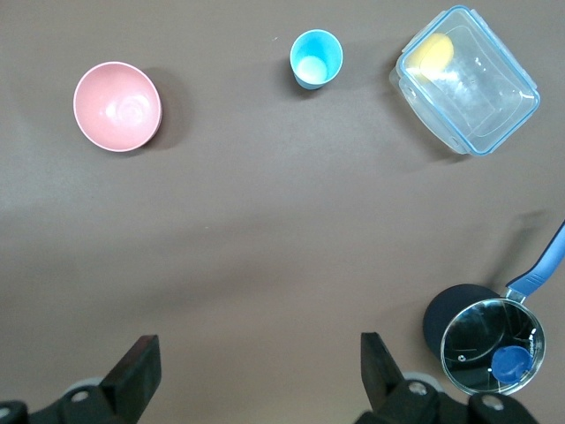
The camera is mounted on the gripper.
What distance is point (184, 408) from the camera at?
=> 0.650 m.
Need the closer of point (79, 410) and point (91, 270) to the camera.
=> Point (79, 410) sits closer.
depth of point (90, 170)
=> 0.587 m from the camera.
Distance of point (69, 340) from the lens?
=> Approximately 0.628 m.
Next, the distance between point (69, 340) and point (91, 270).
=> approx 0.143 m
